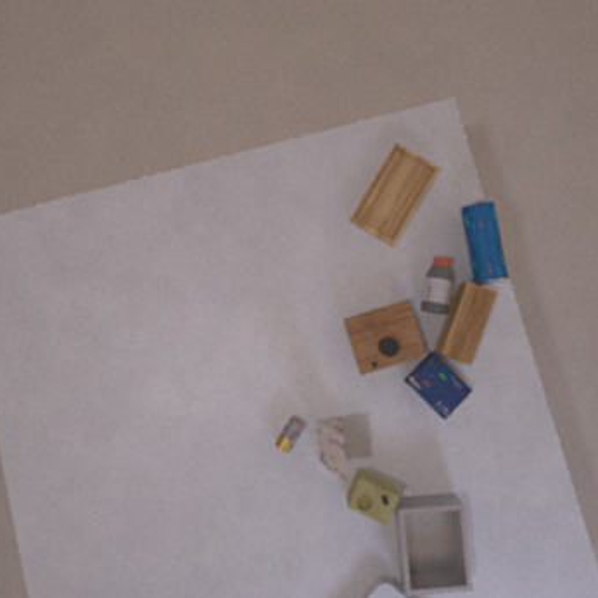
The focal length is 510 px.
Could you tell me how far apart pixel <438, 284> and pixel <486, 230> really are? 4.5 inches
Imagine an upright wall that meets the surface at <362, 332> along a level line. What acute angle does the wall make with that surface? 90 deg
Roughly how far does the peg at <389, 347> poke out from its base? 1.4 inches
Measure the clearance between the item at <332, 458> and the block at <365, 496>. 1.0 inches
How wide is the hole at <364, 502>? 0.9 inches
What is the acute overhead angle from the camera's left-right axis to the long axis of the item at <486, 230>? 81 deg
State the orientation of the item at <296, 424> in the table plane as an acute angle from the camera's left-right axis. 58 deg
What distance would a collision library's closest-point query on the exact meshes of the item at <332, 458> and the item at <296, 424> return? 0.8 inches
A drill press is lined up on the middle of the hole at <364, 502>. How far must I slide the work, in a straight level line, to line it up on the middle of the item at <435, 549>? 4.9 inches
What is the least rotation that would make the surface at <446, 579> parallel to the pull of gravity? 3 deg
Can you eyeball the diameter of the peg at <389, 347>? 1.2 inches
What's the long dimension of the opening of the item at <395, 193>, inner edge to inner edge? 5.5 inches
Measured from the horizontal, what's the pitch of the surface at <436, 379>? 0 deg
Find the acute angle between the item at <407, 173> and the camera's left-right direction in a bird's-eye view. 59 deg
